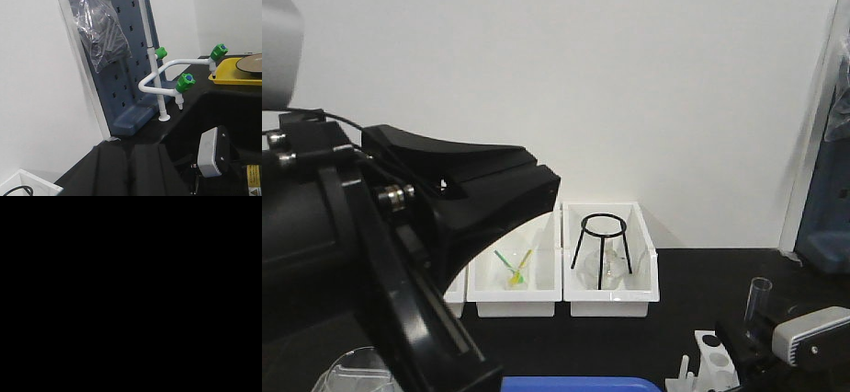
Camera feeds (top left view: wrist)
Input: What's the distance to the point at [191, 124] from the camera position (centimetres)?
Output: 109.4 cm
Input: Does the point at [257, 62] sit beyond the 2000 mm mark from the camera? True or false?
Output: False
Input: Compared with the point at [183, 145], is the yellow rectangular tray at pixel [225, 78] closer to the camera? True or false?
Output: False
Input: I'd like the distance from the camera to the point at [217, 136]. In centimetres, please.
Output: 38.7 cm
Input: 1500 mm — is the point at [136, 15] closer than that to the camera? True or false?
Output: True
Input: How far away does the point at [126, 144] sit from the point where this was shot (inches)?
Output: 37.7 in
